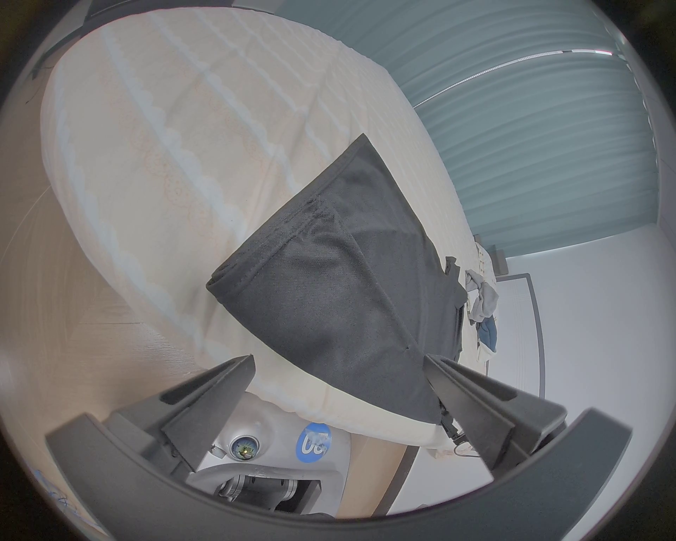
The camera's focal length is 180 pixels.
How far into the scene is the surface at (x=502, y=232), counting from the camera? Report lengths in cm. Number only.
140.1
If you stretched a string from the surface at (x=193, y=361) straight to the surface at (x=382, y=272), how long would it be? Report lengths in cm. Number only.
21.3
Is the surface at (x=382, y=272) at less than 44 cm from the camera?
yes
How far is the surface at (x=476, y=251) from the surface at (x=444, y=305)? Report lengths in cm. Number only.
120.0
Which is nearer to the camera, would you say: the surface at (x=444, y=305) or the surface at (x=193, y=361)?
surface at (x=193, y=361)
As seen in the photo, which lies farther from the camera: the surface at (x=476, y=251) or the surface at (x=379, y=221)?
surface at (x=476, y=251)
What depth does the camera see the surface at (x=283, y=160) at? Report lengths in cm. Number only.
15.8
